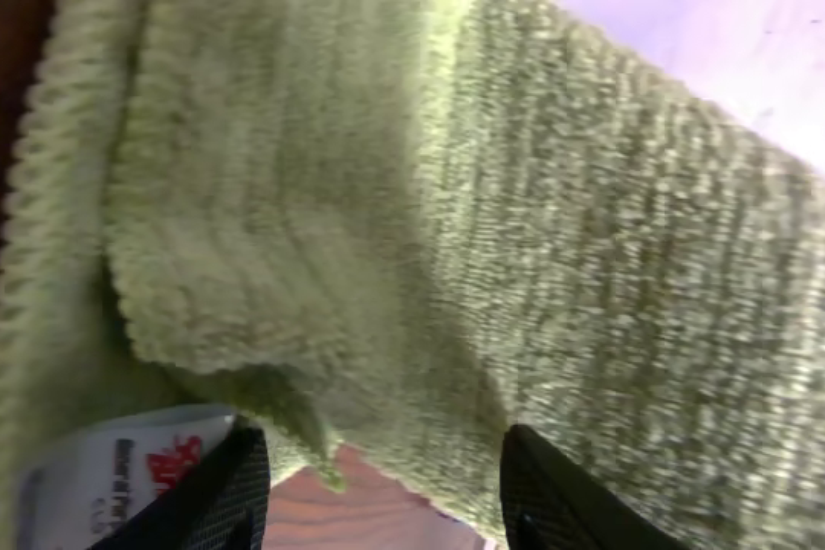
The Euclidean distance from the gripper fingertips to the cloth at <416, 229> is 0.04 m.
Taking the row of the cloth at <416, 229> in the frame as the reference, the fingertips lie below it.
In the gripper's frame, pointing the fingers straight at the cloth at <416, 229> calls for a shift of 0.01 m to the right and 0.04 m up.
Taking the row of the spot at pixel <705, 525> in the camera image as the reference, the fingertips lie above it.
